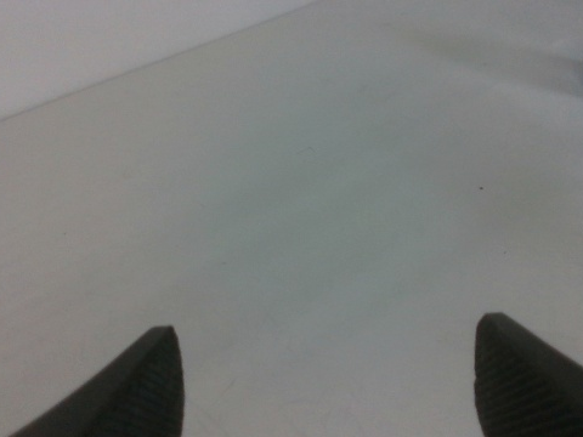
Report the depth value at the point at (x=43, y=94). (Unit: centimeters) 57
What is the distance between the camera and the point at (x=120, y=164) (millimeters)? 512
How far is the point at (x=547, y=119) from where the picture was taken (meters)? 0.51
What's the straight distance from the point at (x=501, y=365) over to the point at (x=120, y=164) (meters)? 0.46
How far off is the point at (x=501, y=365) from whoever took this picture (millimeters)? 102
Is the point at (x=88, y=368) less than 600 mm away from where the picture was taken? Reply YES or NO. YES
